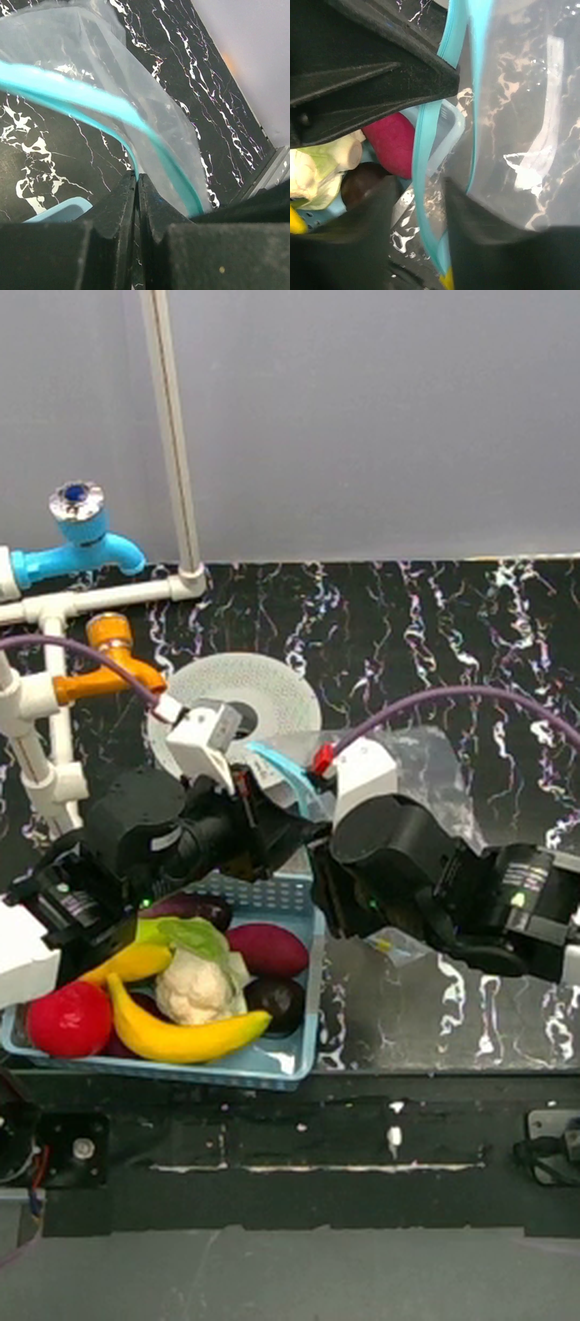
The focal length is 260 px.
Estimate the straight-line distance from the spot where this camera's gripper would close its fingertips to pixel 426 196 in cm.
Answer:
18.1

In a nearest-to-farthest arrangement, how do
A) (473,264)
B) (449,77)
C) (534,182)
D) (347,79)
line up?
(473,264), (347,79), (449,77), (534,182)

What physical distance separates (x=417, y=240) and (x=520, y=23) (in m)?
0.289

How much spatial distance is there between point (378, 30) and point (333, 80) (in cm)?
2.6

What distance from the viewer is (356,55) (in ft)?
0.328

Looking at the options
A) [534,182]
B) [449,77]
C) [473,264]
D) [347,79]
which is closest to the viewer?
[473,264]

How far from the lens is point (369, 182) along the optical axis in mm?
269

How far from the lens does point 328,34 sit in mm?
91

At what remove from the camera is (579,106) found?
1.014 feet

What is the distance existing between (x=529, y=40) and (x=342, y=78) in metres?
0.278

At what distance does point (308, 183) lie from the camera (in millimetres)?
239

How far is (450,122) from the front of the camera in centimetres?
24.1

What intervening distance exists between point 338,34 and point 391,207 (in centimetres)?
8.5

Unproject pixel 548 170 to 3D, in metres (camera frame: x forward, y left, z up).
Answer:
(0.310, -0.132, -0.029)

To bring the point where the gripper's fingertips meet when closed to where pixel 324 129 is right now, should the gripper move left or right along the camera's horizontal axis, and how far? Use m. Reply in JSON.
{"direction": "left", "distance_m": 0.039}

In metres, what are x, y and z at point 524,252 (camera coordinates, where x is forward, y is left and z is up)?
(0.044, -0.015, -0.018)

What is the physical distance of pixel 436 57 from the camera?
11.5 cm

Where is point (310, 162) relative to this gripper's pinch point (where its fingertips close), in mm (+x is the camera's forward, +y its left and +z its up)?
(79, 102, 5)

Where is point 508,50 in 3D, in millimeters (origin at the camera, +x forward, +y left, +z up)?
(317, -88, 113)

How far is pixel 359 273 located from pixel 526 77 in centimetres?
29.9

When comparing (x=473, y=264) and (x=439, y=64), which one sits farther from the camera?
(x=439, y=64)

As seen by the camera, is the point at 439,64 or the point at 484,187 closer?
the point at 439,64

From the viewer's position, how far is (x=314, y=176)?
23.4 centimetres

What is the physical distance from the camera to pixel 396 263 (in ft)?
1.059

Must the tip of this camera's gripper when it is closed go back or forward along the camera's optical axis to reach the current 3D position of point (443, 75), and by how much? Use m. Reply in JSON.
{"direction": "back", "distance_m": 0.029}

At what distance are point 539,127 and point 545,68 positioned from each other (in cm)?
7.1

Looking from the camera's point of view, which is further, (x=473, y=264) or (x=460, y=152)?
(x=460, y=152)
